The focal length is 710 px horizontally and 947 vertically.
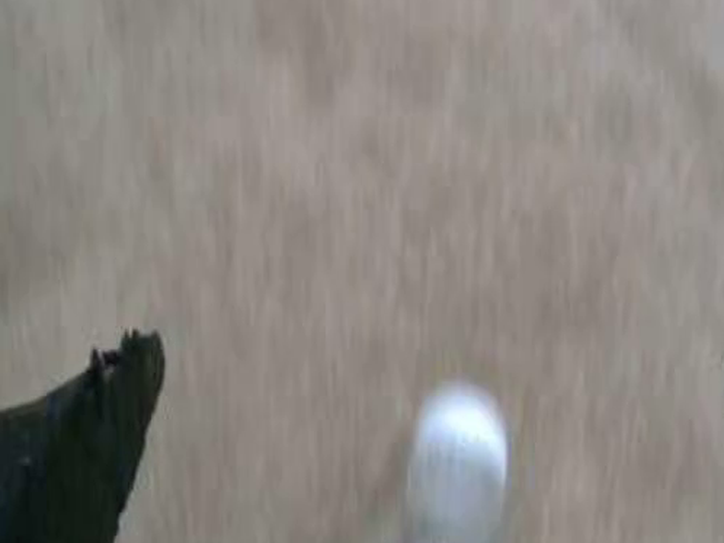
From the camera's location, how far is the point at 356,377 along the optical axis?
26.4cm

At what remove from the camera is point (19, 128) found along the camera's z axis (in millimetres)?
306

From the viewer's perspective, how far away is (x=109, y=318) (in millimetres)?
260

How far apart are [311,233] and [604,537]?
14.7cm

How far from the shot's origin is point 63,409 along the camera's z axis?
0.09 m

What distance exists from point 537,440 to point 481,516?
3.8 cm

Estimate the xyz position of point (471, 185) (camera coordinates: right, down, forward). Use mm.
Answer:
(52, -30, 339)

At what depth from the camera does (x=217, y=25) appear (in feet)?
1.22

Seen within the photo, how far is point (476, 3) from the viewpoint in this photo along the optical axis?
43.5 cm

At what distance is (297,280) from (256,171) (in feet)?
0.17

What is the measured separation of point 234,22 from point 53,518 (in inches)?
12.39

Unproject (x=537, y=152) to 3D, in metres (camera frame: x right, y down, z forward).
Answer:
(0.089, -0.045, 0.363)

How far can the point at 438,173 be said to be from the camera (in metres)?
0.34

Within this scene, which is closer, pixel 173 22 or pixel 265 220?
pixel 265 220

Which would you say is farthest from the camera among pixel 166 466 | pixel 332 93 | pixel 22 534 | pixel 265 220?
pixel 332 93

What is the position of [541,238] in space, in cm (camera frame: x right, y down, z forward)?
(8.3, -1.1, 32.8)

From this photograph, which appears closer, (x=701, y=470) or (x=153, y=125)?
(x=701, y=470)

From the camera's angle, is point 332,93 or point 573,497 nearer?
point 573,497

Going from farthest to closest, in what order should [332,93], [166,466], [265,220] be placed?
[332,93] → [265,220] → [166,466]

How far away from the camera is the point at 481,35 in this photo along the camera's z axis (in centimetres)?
41.5

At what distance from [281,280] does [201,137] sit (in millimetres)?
72

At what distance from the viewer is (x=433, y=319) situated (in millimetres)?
287

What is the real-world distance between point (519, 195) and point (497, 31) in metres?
0.11
